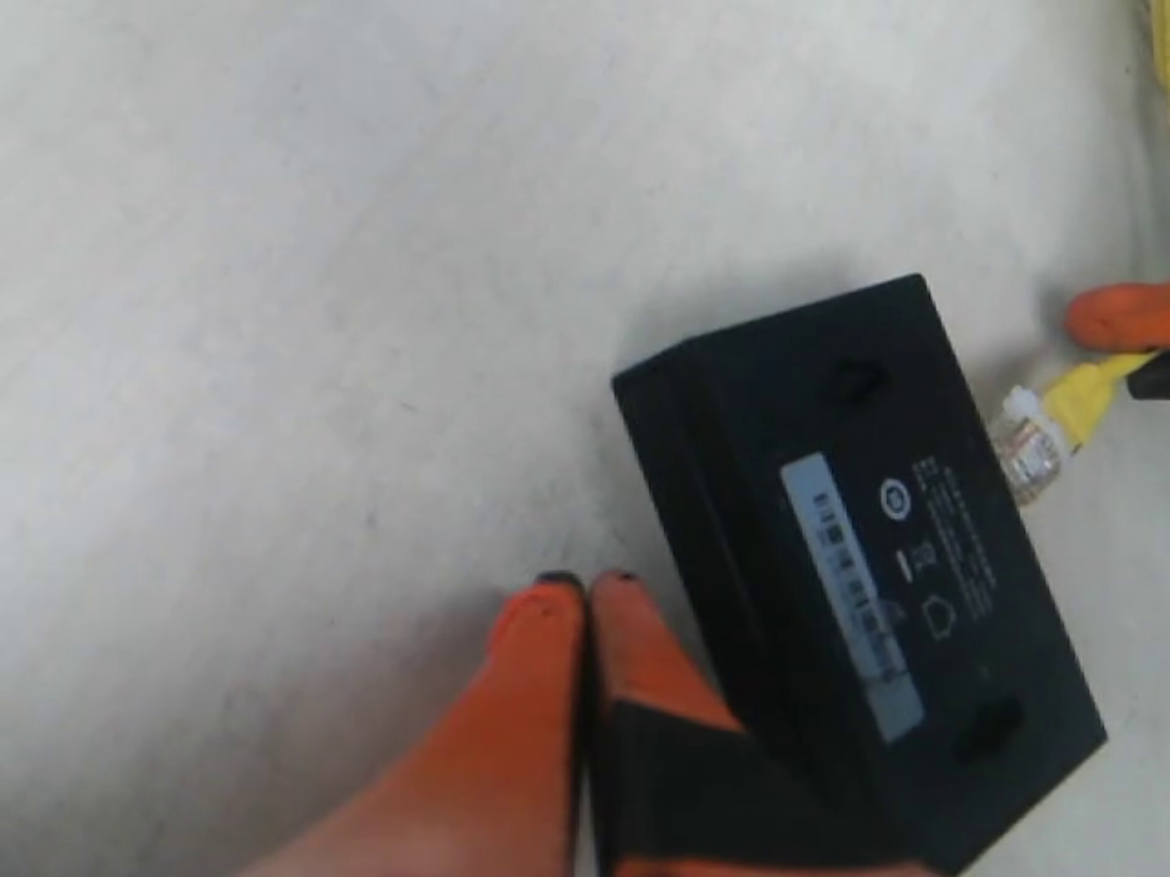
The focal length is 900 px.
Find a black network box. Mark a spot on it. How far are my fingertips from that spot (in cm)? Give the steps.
Where the fingertips would meet: at (594, 637), depth ≈ 12.0 cm
Black network box: at (874, 611), depth ≈ 12.7 cm
Ahead = object depth − fingertip depth = 12.7 − 12.0 = 0.7 cm
Right of the fingertips ≈ 3.9 cm
Down from the fingertips ≈ -0.2 cm
Total distance = √(ahead² + right² + down²) = √(0.7² + 3.9² + (-0.2)²) = 4.0 cm
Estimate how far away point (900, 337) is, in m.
0.14
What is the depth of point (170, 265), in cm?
11.8
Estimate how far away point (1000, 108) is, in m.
0.22
